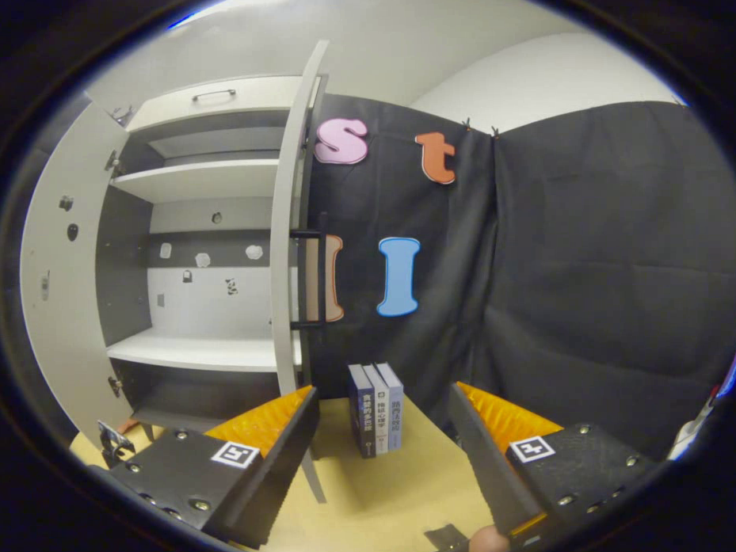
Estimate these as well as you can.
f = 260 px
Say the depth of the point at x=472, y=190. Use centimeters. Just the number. 90.9
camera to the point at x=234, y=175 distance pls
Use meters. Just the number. 0.434
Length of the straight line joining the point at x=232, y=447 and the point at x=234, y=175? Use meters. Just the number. 0.532
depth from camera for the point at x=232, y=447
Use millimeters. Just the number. 64
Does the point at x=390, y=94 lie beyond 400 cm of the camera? No
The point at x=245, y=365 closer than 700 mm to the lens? Yes
